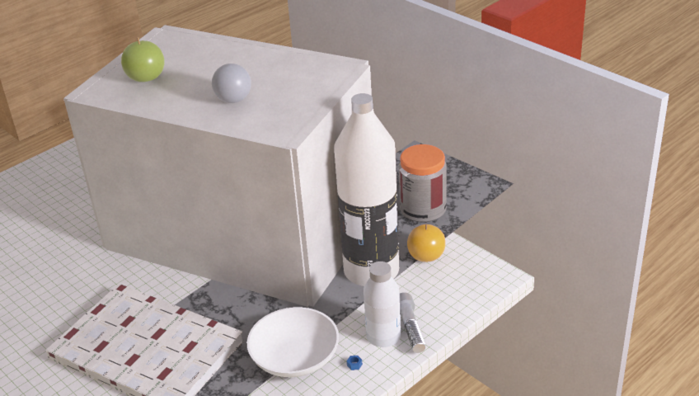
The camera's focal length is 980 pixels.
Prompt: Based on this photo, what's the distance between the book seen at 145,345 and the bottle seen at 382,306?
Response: 1.1 feet or so.

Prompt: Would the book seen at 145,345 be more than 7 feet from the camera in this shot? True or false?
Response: False.

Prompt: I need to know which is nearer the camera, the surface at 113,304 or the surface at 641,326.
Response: The surface at 113,304, I think.

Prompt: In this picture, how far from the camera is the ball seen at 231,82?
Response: That's 4.5 feet.

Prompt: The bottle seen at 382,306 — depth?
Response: 4.5 feet from the camera.

